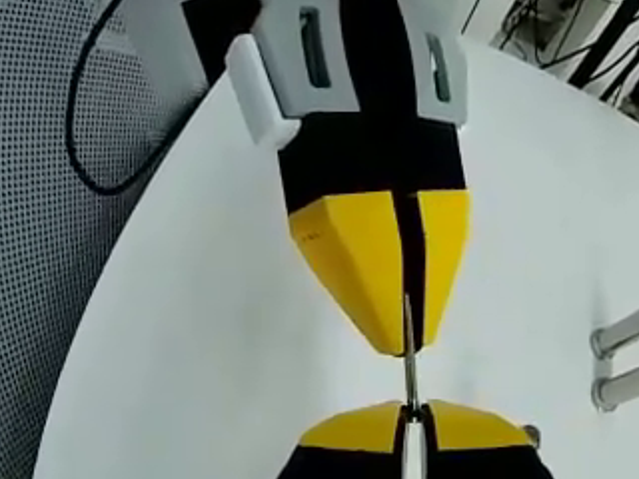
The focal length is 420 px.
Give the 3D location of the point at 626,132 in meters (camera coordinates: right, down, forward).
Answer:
(0.384, -0.135, 0.421)

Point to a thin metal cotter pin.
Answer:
(410, 372)

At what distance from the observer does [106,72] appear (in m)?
0.229

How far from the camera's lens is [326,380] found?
0.212 metres

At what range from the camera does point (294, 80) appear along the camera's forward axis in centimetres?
10.1

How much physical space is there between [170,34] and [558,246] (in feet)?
1.102

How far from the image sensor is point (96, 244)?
0.252 meters

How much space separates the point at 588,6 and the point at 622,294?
6.422ft

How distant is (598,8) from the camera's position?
143.5 cm

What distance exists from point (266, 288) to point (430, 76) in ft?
0.487

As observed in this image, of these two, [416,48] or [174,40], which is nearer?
[416,48]

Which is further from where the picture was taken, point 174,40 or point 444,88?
point 174,40

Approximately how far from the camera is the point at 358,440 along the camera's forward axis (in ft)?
0.286

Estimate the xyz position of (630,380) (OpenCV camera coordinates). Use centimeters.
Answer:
(18.9, 9.3, 20.2)

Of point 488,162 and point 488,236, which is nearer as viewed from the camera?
point 488,236

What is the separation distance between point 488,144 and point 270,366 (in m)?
0.257

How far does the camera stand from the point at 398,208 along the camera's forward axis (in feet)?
0.394

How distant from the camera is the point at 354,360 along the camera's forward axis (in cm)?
22.0
